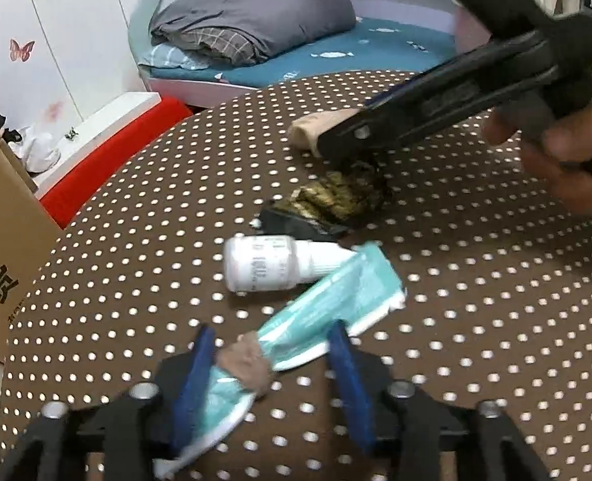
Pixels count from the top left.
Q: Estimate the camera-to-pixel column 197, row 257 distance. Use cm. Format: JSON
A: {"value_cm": 16.5}
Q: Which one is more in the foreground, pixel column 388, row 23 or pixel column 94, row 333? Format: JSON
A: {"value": "pixel column 94, row 333"}
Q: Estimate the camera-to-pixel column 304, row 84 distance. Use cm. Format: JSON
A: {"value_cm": 28.9}
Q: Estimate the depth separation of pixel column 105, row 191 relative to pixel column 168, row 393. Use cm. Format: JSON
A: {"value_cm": 13.7}
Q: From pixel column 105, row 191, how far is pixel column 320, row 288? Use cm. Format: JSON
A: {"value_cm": 19.0}
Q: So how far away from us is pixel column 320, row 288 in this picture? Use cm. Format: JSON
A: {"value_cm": 13.1}
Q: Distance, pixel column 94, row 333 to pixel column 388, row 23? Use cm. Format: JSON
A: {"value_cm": 200.1}
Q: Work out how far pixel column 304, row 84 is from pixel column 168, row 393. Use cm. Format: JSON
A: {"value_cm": 29.8}
